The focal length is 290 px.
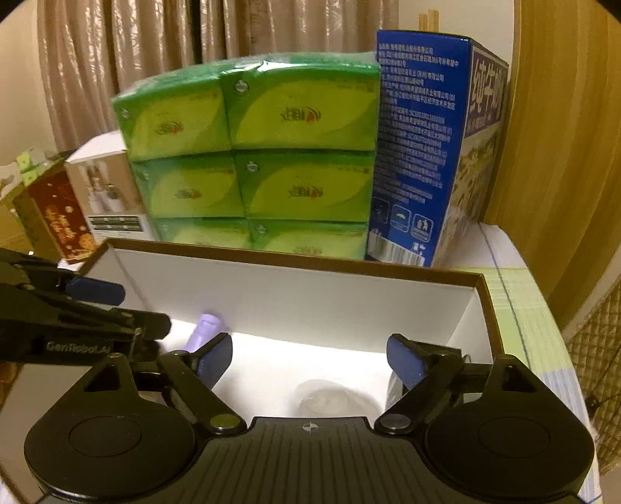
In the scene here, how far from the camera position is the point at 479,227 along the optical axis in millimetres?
422

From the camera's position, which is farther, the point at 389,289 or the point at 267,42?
the point at 267,42

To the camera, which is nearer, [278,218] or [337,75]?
[337,75]

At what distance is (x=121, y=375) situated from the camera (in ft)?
0.217

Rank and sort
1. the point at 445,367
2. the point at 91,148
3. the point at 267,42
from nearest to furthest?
1. the point at 445,367
2. the point at 91,148
3. the point at 267,42

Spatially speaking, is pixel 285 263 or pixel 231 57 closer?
pixel 285 263

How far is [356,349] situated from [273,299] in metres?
0.094

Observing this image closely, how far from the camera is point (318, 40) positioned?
853 millimetres

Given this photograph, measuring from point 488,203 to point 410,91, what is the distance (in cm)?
29.2

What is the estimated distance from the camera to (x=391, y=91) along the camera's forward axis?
0.724 ft

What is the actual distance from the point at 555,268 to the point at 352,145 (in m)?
0.588

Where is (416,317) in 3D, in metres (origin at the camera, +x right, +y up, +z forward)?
(0.086, -0.039, 0.220)

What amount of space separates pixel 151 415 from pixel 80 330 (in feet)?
0.251

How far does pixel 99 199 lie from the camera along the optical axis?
30.1cm

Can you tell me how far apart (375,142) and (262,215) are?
0.459ft

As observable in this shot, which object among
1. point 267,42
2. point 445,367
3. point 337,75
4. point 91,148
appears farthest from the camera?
point 267,42

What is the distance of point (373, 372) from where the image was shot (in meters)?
0.255

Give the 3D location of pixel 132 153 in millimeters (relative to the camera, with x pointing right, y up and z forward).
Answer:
(-192, 125, 255)

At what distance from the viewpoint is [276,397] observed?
0.788 feet

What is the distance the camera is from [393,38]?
0.185 m

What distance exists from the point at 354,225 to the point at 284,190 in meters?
0.082

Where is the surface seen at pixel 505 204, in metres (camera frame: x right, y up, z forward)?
(0.330, 0.108, 0.403)

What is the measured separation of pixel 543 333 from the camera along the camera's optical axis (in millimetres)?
265
